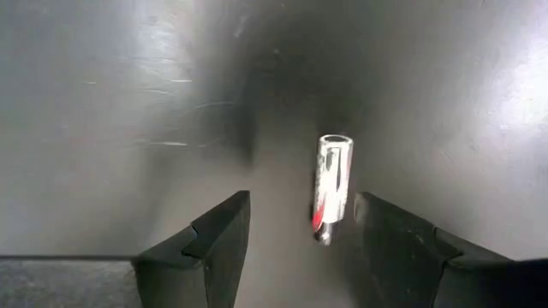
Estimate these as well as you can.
1. Could you estimate how much farther the spot at (x=520, y=214) is from the camera than the spot at (x=153, y=93)? In cm, please. Write numbers in words.
Five centimetres
2. Work out how far the loose battery @ (x=331, y=186) is from the camera's viewpoint. In cm, please. Write numbers in words.
Thirteen centimetres
3. What depth does the camera see the spot at (x=249, y=269) at? In cm, please. Write numbers in words.
Seventeen centimetres
4. Depth reading at the spot at (x=102, y=33)? In cm, please. Write numbers in words.
Eleven centimetres
5. What depth does the camera see the spot at (x=340, y=134) at? In cm, please. Write numbers in words.
Thirteen centimetres
6. The spot at (x=346, y=279) vs the spot at (x=357, y=178), which is nearer the lens?
The spot at (x=357, y=178)
